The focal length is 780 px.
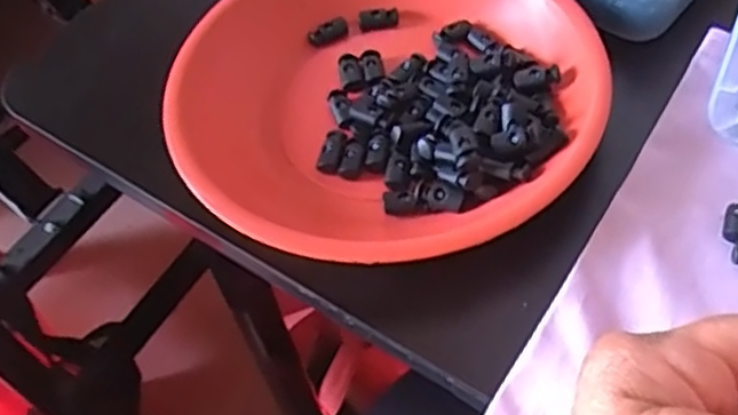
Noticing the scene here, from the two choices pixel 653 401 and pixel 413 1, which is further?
pixel 413 1

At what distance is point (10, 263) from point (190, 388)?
54.2 centimetres

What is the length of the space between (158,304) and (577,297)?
24.68 inches

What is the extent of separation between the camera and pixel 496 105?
0.333m

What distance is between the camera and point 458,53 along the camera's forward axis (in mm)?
376

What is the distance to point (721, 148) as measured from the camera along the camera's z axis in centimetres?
33.4

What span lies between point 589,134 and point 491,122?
0.041 meters

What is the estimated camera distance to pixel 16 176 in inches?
25.33

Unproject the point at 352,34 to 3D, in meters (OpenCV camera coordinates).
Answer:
(-0.008, -0.090, 0.405)

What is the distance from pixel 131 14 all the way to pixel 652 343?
36.4cm

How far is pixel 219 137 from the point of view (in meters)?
0.351

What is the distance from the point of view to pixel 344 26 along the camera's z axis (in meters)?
0.403

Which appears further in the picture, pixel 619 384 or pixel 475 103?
pixel 475 103

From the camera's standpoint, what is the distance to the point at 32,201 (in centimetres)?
65.0

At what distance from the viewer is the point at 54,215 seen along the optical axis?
0.659 metres

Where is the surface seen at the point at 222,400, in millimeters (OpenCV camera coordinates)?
(-202, 267, 1101)

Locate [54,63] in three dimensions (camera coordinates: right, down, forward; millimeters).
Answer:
(-172, -79, 434)

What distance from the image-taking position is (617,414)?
19.8 centimetres

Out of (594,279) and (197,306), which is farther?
(197,306)

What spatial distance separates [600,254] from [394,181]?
0.304ft

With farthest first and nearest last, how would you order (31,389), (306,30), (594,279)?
(31,389), (306,30), (594,279)

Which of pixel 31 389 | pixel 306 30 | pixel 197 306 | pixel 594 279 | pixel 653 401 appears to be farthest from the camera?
pixel 197 306

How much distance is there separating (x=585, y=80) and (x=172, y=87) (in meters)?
0.187
